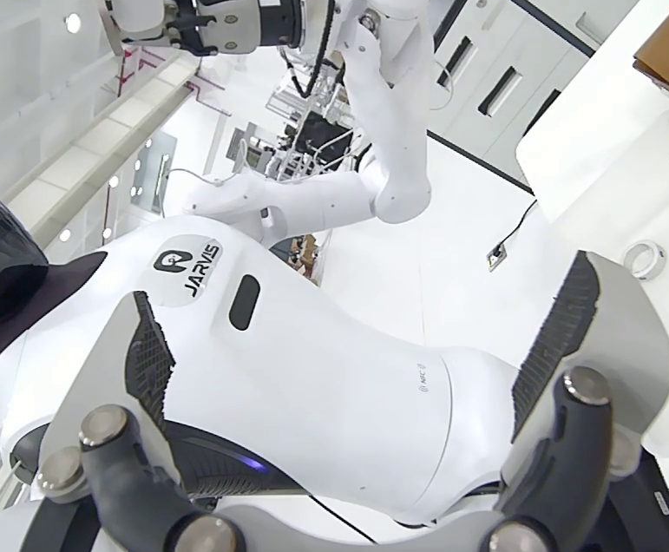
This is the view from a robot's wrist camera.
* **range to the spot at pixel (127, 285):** 15.4 inches
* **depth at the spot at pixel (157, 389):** 4.0 inches
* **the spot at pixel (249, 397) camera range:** 15.0 inches
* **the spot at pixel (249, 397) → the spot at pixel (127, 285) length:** 5.9 inches
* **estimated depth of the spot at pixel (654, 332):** 3.0 inches
